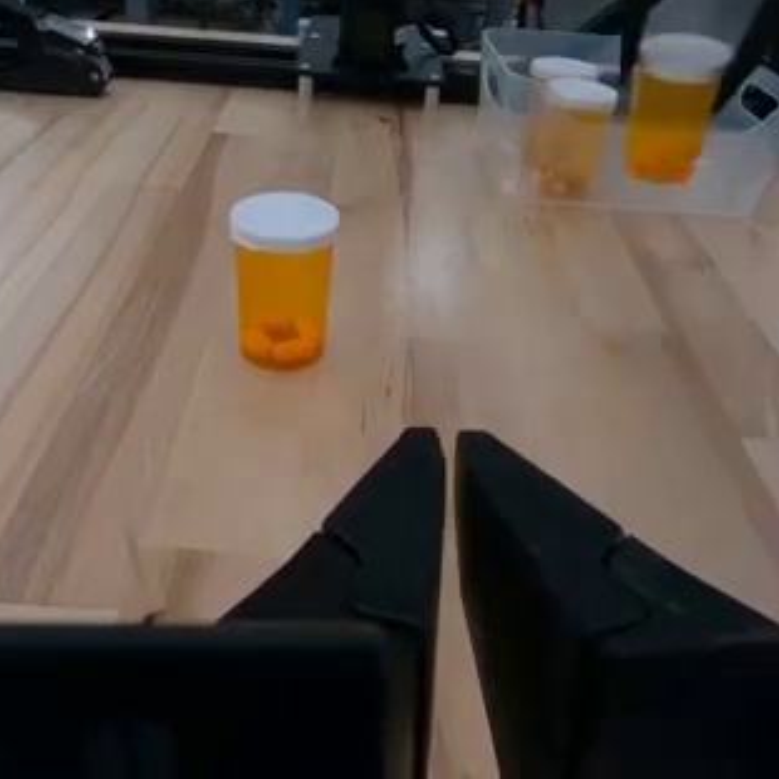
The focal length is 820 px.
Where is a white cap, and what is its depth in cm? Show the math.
Location: (282, 222)
Edges: (229, 222), (337, 222)
Apparent size = 337 - 229 = 108 px
Physical size ≈ 4.5 cm
Distance from the camera = focal length · physical size / apparent size = 820 · 4.5 / 108 = 34.2 cm
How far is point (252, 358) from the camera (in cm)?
37.0
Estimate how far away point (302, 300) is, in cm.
35.2
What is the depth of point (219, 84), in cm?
74.1
